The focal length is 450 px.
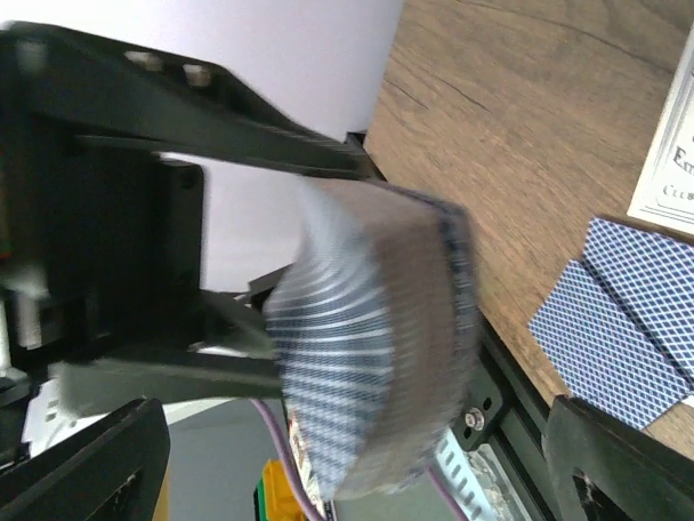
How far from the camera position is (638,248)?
0.215 meters

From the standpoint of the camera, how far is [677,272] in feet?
0.650

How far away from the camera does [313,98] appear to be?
0.541 meters

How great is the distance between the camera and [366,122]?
58.4cm

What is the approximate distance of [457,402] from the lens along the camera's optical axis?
8.7cm

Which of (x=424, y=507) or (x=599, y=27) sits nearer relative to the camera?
(x=599, y=27)

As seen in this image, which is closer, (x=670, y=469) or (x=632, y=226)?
(x=670, y=469)

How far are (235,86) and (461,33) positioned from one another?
279 mm

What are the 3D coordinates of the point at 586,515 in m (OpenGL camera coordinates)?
(0.043, -0.046, -0.079)

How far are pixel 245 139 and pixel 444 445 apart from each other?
1.108ft

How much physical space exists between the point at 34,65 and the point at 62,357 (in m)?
0.082

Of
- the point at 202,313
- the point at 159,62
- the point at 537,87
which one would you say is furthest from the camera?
the point at 537,87

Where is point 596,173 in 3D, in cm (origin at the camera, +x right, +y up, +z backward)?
(13.7, 4.8, -24.1)

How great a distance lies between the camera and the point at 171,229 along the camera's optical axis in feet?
0.511

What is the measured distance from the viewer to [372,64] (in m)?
0.533

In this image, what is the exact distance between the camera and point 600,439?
0.241 feet

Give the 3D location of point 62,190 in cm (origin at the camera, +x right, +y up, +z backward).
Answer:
(-7.5, 1.9, -11.7)

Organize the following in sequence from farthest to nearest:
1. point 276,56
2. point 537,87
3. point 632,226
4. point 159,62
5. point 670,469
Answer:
point 276,56
point 537,87
point 632,226
point 159,62
point 670,469

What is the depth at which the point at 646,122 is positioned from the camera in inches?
8.49

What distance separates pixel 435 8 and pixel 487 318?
0.897 feet

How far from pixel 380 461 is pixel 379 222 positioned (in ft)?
0.155

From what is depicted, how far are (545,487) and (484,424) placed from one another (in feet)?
0.172

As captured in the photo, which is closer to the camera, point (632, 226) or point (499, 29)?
point (632, 226)
